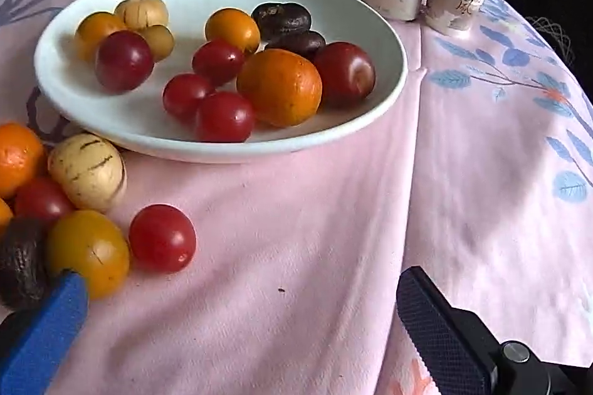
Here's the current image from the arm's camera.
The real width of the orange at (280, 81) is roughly 1.5 inches.
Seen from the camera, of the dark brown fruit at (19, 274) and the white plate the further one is the white plate.
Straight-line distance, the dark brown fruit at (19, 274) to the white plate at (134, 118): 4.7 inches.
